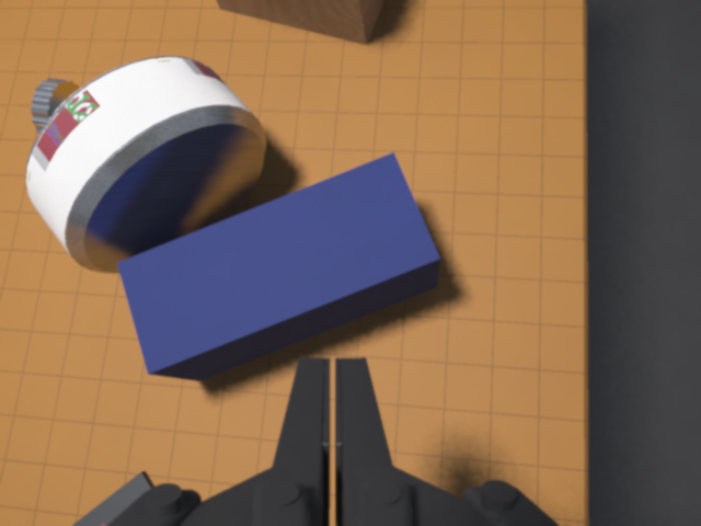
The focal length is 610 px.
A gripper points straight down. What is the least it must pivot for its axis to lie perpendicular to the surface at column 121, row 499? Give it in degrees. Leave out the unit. 0
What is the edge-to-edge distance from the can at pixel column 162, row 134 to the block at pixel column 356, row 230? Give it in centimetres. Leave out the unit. 0.5
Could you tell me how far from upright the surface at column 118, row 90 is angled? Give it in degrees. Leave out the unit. 77
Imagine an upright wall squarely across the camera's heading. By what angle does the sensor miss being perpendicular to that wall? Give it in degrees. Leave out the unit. 15
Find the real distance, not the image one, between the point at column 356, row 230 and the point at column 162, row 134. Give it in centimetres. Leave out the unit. 7.1
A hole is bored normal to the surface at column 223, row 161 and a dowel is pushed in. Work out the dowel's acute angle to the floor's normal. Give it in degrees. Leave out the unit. 90
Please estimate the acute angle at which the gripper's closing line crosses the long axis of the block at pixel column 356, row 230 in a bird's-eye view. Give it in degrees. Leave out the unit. 20
